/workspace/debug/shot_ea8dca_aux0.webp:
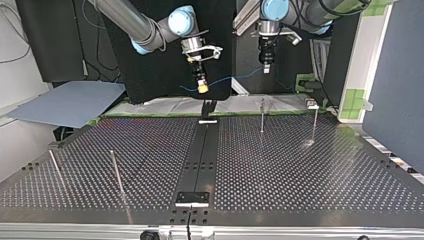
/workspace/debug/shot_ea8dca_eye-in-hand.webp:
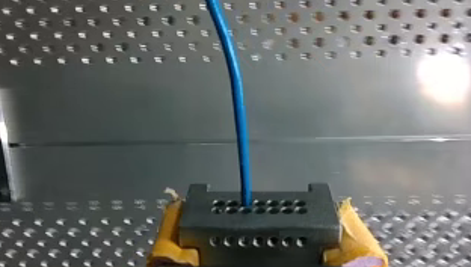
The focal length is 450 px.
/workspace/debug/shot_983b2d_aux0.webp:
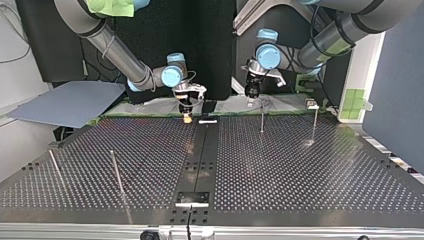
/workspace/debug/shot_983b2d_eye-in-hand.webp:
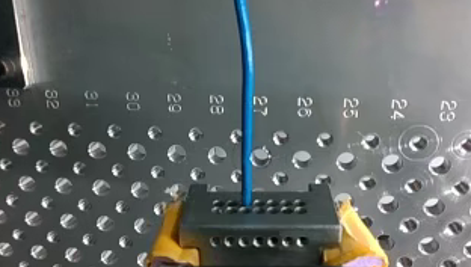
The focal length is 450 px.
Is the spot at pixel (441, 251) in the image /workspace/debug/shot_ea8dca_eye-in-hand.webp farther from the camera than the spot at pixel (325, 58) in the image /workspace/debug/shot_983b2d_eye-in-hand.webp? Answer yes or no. Yes.
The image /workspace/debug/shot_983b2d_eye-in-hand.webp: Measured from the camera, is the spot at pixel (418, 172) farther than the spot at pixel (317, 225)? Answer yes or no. Yes.
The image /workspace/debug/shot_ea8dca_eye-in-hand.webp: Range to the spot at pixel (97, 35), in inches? 14.9 in.
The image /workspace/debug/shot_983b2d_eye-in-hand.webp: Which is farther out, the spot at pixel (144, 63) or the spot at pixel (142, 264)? The spot at pixel (142, 264).
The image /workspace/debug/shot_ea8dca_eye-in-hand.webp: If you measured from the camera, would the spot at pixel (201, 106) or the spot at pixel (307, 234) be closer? The spot at pixel (307, 234).
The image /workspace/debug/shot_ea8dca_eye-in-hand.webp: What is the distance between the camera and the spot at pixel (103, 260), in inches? 16.4 in.
